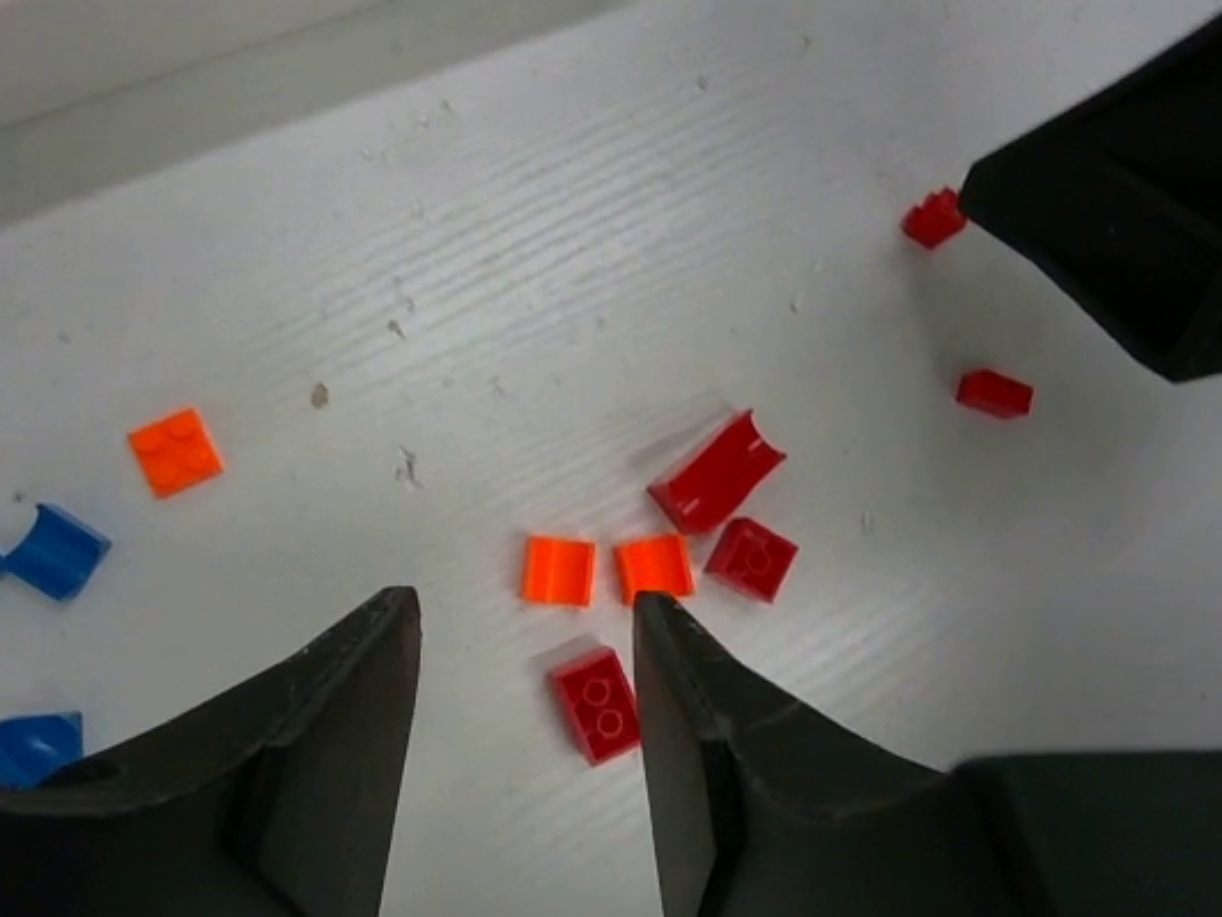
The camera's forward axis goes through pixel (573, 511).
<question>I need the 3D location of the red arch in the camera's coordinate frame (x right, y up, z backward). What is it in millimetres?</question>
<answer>(37, 11, -220)</answer>
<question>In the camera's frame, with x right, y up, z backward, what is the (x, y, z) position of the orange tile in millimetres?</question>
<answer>(-92, 14, -206)</answer>
